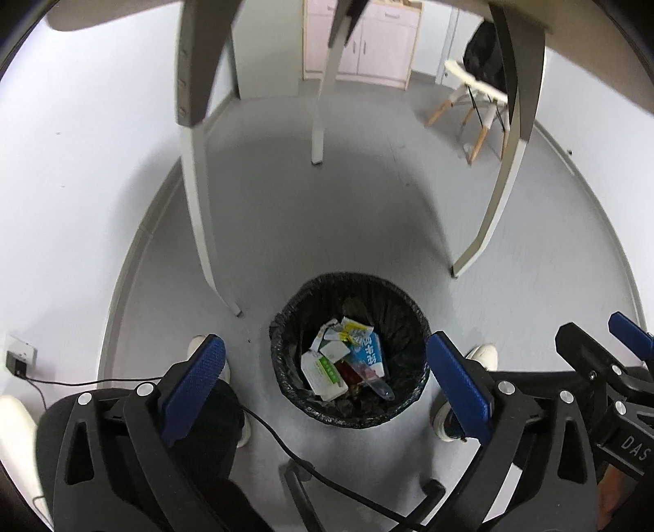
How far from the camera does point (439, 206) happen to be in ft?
2.881

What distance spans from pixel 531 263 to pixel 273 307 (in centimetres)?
99.7

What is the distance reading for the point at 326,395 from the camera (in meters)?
0.460

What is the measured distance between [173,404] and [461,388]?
4.16 inches

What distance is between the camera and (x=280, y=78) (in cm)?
121.1

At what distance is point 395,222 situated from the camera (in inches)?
32.44

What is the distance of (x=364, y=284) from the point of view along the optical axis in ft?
1.435

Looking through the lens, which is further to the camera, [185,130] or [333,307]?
[333,307]

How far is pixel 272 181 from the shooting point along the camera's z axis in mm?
900

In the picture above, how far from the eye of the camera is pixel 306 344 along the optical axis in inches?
20.07

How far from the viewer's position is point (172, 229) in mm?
780

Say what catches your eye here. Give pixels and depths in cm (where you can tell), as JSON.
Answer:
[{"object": "pink cabinet", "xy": [368, 45]}, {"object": "clear tube", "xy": [378, 387]}, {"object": "black bag", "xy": [294, 327], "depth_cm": 43.1}, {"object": "cable", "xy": [286, 446]}, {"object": "yellow wrapper", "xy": [354, 327], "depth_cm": 52.7}]

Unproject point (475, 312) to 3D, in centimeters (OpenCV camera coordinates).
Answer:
(46.7, 13.7, 67.3)

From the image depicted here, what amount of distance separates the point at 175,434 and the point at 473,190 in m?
1.213

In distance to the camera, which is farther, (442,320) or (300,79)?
(300,79)

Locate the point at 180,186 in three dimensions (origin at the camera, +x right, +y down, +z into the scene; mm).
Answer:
(-606, -343, 891)

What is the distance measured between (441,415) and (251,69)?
184.7 centimetres

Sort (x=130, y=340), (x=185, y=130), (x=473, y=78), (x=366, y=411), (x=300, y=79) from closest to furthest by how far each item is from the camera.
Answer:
(x=185, y=130), (x=366, y=411), (x=130, y=340), (x=473, y=78), (x=300, y=79)
